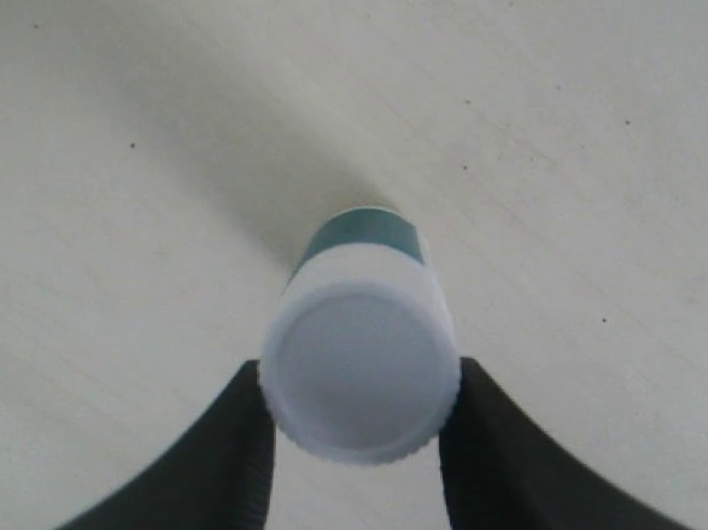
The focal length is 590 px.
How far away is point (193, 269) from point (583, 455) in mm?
134

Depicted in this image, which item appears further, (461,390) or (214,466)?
(461,390)

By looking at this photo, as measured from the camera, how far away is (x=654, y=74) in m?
0.16

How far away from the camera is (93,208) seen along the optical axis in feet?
0.58

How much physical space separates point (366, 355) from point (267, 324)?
9.3 cm

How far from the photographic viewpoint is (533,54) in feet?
0.52

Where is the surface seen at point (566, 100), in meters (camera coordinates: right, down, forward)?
(0.058, -0.045, 0.162)

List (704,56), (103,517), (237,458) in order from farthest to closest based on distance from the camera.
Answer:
(704,56)
(237,458)
(103,517)

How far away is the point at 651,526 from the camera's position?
6.6cm

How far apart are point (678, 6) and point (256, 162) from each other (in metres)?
0.12

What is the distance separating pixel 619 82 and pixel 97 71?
0.473 ft

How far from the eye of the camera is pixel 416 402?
9.7cm

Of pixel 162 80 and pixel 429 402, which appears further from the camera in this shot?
pixel 162 80

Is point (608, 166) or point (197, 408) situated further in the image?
point (197, 408)

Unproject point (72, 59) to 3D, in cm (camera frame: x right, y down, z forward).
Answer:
(-7.9, -5.8, 16.7)

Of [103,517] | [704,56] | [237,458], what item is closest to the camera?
[103,517]

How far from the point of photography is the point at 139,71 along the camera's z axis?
0.17 metres

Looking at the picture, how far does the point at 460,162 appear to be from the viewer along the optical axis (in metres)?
0.17

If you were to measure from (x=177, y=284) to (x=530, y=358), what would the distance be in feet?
0.36

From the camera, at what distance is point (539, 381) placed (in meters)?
0.18

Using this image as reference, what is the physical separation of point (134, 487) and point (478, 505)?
0.162ft

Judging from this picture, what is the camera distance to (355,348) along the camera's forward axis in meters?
0.09

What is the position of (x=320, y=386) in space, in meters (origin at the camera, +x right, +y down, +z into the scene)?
(-0.005, 0.019, 0.096)
